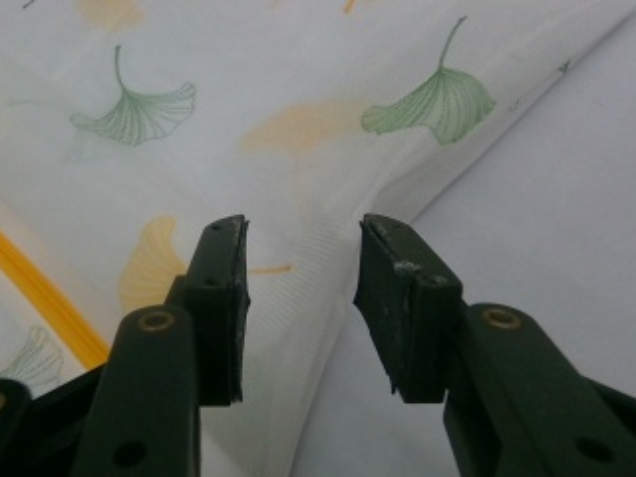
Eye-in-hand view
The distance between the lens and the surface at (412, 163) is 6.4 inches.
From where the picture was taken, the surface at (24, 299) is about 6.2 inches away.
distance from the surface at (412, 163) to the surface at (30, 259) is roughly 6.1 inches
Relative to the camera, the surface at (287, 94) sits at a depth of 7.1 inches.
